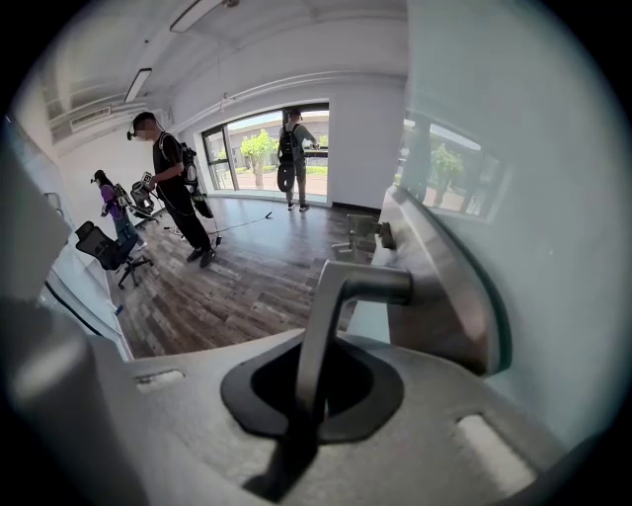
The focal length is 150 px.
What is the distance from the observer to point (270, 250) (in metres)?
1.76

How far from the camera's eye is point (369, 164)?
2.07 m

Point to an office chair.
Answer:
(104, 248)

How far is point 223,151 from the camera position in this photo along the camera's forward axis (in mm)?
2953

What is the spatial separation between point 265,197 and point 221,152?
72.21 inches

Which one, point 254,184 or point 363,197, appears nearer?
point 363,197

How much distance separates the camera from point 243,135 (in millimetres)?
2669

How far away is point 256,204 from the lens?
2.91m

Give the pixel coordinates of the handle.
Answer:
[341,297]

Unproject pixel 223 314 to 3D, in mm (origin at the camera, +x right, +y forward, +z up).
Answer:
(-801, 1093, -528)

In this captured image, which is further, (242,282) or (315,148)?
(315,148)

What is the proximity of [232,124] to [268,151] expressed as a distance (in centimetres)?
121.6

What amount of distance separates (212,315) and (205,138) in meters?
4.43

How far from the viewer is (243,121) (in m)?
2.45

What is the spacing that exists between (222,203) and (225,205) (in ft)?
0.69

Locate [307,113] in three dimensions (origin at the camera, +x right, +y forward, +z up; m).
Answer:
(-0.181, 2.031, 2.417)

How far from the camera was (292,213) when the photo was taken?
251.9 cm

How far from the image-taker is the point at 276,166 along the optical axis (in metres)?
2.93

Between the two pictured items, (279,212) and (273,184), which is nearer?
(279,212)

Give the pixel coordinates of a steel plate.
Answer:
(439,288)
